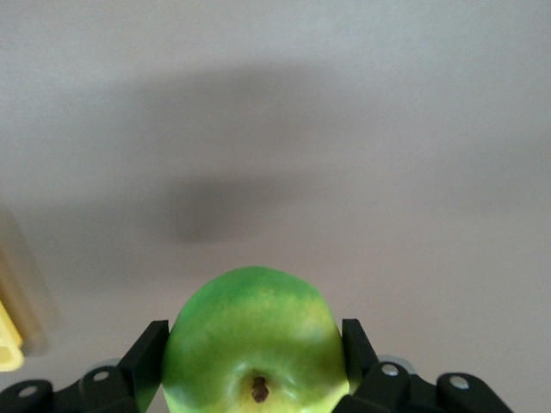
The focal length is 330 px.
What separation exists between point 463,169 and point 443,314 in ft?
0.688

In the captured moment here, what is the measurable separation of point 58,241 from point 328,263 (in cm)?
35.8

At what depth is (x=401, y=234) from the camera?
0.410 m

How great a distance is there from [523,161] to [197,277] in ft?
1.366

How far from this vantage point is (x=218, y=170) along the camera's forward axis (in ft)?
1.273

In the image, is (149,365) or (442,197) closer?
(149,365)

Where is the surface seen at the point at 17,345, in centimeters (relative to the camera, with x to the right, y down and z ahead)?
(-38.2, 20.3, 48.6)

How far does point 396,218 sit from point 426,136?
101 mm

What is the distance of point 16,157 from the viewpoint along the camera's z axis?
1.288ft

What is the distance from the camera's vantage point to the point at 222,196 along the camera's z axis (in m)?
0.401

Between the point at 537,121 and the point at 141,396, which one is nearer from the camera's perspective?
the point at 141,396

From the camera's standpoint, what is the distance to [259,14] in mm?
321

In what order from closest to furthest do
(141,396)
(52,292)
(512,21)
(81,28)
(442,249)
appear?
(141,396), (512,21), (81,28), (442,249), (52,292)

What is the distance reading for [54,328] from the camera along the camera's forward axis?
19.79 inches

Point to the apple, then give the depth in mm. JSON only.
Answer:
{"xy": [256, 344], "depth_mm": 126}

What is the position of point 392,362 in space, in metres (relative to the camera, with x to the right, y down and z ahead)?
(0.038, 0.052, 0.110)

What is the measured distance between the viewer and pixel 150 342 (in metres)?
0.130

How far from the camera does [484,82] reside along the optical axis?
335 mm
